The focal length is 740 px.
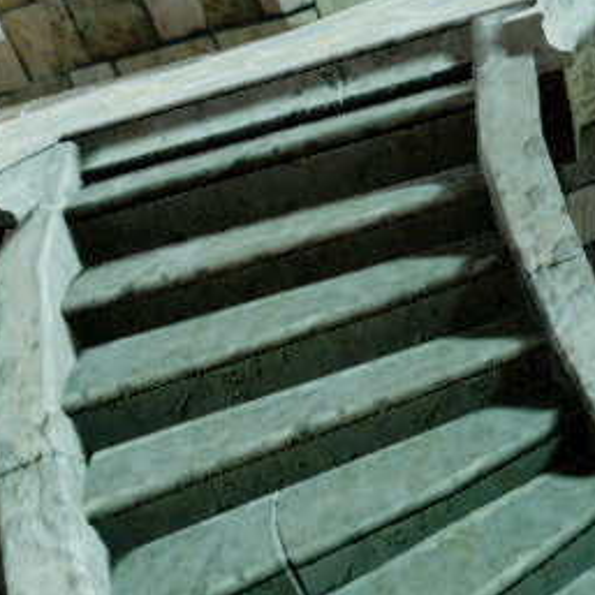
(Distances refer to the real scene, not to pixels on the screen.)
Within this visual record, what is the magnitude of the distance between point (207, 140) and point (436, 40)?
1.20m

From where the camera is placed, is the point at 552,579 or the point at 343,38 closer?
the point at 552,579

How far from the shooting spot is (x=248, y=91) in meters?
3.76

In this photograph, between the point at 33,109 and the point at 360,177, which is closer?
the point at 360,177

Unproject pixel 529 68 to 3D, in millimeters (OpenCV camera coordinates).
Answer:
(1009, -978, 3180)

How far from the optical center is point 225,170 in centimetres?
355

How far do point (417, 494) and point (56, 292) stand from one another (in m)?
1.87

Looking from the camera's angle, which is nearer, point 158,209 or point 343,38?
point 158,209

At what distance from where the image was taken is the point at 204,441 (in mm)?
3098

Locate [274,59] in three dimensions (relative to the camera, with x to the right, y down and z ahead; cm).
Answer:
(-12, -150, 492)

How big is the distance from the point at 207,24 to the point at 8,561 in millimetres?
4834

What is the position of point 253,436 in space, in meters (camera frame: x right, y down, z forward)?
(-0.17, 0.57, 3.01)

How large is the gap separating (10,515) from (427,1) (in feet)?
13.5

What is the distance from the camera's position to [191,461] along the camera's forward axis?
9.82 feet

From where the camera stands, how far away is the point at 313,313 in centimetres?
318

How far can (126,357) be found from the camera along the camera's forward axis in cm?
337

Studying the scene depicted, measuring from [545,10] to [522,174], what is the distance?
3.16ft

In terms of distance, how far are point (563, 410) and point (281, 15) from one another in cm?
433

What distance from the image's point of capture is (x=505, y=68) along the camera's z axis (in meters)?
3.22

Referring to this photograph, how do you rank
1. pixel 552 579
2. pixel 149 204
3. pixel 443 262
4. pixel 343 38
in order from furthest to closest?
pixel 343 38 → pixel 149 204 → pixel 443 262 → pixel 552 579

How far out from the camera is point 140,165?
12.9 ft

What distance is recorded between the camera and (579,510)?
2.72 m

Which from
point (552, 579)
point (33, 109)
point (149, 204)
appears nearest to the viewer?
point (552, 579)
